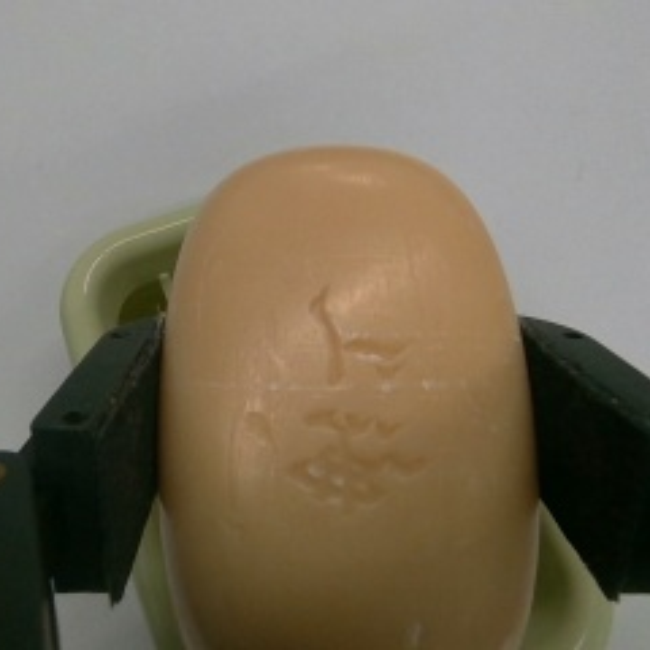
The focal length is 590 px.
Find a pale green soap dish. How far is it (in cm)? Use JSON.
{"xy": [115, 293], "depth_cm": 13.8}
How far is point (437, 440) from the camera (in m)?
0.073
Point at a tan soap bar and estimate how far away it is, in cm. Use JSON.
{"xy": [350, 496], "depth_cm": 7.0}
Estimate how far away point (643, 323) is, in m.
0.165
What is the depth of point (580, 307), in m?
0.166
